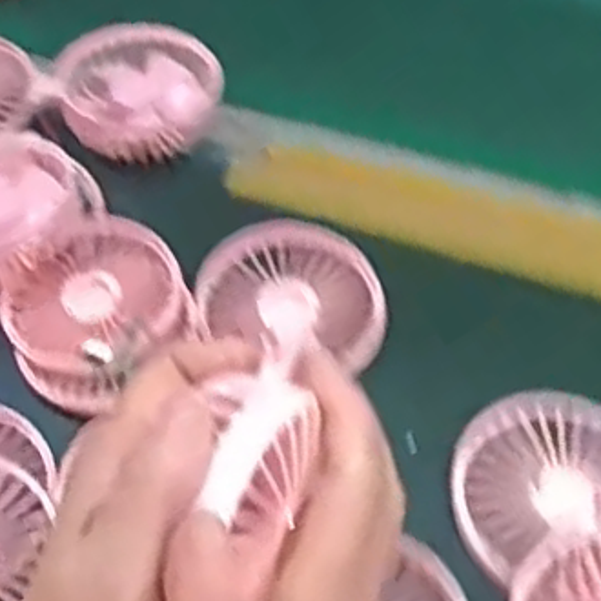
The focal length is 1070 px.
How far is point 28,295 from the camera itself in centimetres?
52.6

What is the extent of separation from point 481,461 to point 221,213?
0.20 m

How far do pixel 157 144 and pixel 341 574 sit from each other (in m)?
0.31

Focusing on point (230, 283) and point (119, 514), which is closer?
point (119, 514)

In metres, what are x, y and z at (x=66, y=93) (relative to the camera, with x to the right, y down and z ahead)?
(-0.130, -0.116, 0.582)

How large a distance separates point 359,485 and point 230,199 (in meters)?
0.28

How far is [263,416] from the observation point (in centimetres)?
34.0

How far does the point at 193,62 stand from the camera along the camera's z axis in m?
0.60

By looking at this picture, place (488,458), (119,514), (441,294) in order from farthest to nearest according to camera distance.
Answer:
(441,294)
(488,458)
(119,514)

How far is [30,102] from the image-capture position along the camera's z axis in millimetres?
582

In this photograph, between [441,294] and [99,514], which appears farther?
[441,294]

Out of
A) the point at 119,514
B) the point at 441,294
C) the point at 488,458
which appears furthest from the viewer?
the point at 441,294

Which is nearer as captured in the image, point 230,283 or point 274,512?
point 274,512

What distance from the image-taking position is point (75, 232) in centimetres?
54.1

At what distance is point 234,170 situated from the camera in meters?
0.59

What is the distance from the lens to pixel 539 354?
1.833 ft

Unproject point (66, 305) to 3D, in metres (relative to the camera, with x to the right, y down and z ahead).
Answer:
(-0.115, 0.003, 0.522)

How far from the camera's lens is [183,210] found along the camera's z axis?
0.60 m

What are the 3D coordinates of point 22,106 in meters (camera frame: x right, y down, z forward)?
(-0.156, -0.109, 0.583)

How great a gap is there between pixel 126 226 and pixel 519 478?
0.22 metres

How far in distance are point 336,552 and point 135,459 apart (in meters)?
0.07

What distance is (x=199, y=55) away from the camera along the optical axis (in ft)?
1.97

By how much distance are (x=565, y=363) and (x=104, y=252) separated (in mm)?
233
